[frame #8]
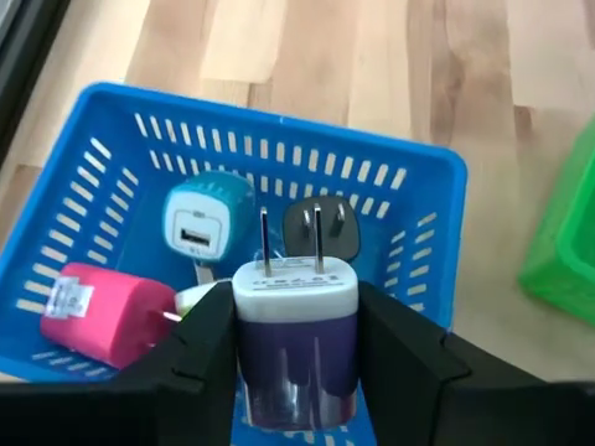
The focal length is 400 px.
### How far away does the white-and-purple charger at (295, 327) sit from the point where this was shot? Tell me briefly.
Approximately 81 mm.

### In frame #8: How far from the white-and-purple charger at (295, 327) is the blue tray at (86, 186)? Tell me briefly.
Looks like 123 mm.

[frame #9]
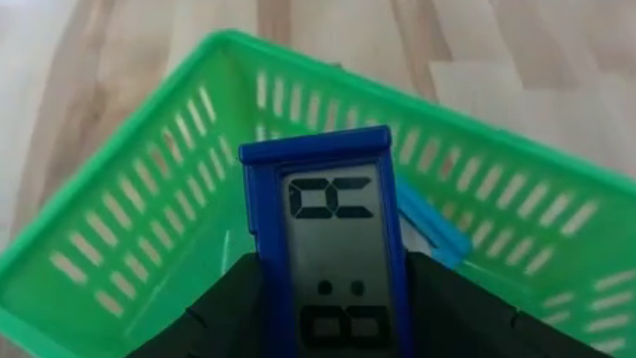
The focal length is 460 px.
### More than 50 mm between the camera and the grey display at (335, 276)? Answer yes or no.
Yes.

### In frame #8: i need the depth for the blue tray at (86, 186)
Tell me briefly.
It's roughly 160 mm from the lens.

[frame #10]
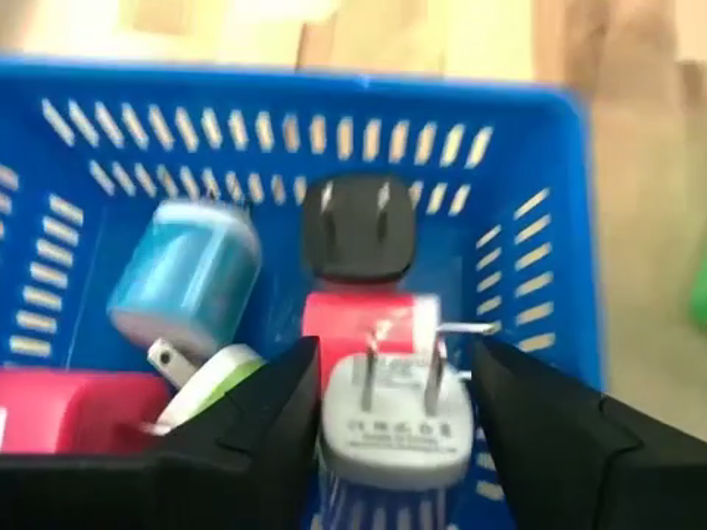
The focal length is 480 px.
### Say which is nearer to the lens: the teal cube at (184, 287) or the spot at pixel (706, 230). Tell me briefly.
The teal cube at (184, 287) is nearer.

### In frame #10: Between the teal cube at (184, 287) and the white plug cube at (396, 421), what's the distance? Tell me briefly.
Best guess: 62 mm.

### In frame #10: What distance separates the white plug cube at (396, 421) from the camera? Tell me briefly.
I'd say 88 mm.

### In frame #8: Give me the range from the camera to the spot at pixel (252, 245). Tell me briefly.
I'd estimate 189 mm.

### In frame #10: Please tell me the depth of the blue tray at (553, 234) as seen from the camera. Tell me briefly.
Looks like 109 mm.

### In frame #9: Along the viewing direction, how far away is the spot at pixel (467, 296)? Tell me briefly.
Somewhere near 82 mm.

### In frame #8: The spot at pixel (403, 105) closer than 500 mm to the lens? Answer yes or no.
Yes.

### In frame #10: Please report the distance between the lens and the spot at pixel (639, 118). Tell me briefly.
Approximately 171 mm.

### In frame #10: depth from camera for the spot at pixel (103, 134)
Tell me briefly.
About 129 mm.

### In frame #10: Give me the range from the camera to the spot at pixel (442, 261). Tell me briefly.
I'd say 153 mm.

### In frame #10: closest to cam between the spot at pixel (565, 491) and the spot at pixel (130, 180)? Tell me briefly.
The nearer one is the spot at pixel (565, 491).

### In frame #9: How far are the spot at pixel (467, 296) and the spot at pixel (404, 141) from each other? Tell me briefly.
About 73 mm, straight-line.

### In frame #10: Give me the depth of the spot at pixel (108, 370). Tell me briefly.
The camera is 145 mm from the spot at pixel (108, 370).

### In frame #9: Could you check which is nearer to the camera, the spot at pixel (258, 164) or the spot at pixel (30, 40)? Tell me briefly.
The nearer one is the spot at pixel (258, 164).

